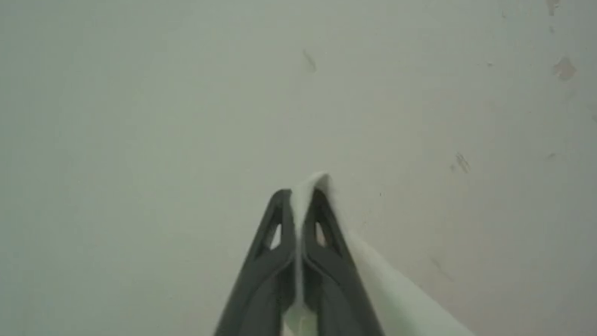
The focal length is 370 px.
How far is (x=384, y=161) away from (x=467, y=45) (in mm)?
102

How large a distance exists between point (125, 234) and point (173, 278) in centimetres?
4.0

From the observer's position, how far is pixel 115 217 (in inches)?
9.09

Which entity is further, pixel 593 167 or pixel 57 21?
pixel 593 167

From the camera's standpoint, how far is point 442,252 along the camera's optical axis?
246 millimetres

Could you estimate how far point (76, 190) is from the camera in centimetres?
22.8

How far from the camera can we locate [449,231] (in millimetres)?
247

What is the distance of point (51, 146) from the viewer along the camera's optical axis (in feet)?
0.739

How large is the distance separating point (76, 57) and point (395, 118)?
20.1 cm

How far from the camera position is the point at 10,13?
8.86 inches

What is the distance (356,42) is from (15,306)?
0.267 m

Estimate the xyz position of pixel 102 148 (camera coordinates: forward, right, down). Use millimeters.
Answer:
(227, -118, -12)

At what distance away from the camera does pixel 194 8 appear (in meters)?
0.228

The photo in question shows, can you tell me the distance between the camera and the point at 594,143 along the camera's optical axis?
0.822 ft

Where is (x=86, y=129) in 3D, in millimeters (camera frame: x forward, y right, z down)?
(226, -127, -23)

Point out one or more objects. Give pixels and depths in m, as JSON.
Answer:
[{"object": "pale wall", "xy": [57, 35], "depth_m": 0.223}]
